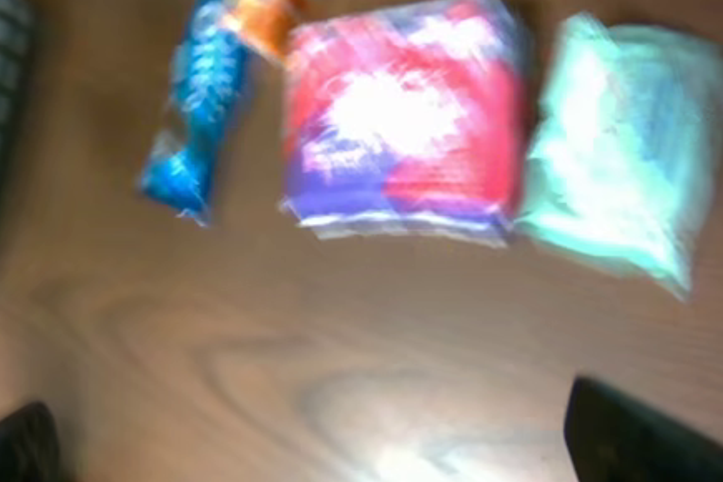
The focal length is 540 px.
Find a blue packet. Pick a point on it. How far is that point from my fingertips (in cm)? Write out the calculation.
Where the fingertips would meet: pixel (294, 433), depth ≈ 9.5 cm
Blue packet: pixel (210, 65), depth ≈ 40.7 cm
Ahead = object depth - fingertip depth = 40.7 - 9.5 = 31.2 cm
Right of the fingertips ≈ -6.5 cm
Down from the fingertips ≈ -16.3 cm
Distance = √(ahead² + right² + down²) = √(31.2² + (-6.5)² + (-16.3)²) = 35.8 cm
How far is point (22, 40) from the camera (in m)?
0.55
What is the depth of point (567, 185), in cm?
26.8
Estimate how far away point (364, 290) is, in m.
0.36
